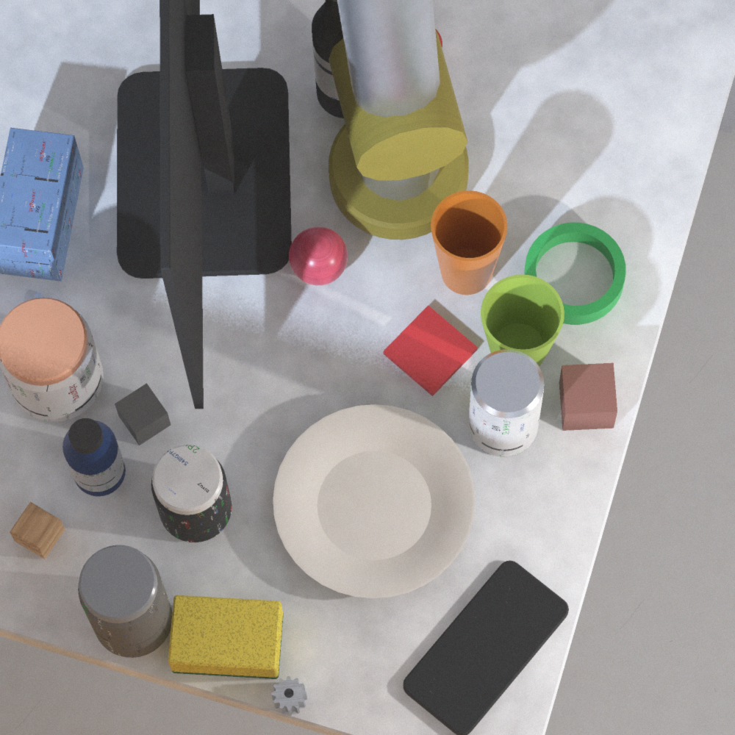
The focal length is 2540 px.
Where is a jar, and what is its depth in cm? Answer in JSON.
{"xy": [50, 359], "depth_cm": 231.9}
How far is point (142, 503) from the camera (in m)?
2.387
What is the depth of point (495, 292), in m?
2.363
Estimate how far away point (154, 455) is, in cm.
240.3
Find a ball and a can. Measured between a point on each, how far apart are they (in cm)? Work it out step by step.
Ball: at (318, 256), depth ~ 241.1 cm
Can: at (505, 402), depth ~ 228.7 cm
Offset in the image plane ~ 21.9 cm
Depth offset = 241.1 - 228.7 = 12.4 cm
Total distance = sqrt(offset in the image plane**2 + depth offset**2) = sqrt(21.9**2 + 12.4**2) = 25.2 cm
